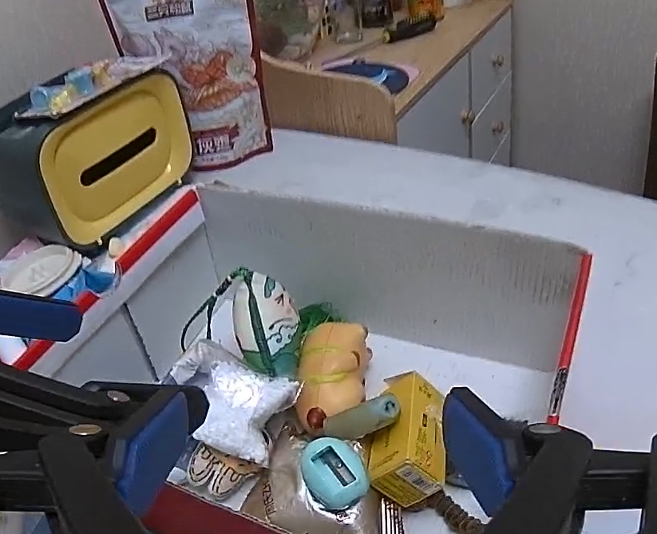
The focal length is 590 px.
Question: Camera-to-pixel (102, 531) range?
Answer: 6.3 cm

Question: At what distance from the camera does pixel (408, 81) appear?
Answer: 73.3 cm

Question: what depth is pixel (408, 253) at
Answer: 38.1 cm

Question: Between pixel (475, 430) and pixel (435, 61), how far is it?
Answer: 76.2 cm

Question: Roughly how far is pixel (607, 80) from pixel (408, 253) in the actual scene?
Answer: 90.8 cm

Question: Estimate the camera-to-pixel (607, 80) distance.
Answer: 104.9 cm

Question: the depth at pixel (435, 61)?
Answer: 78.8 cm

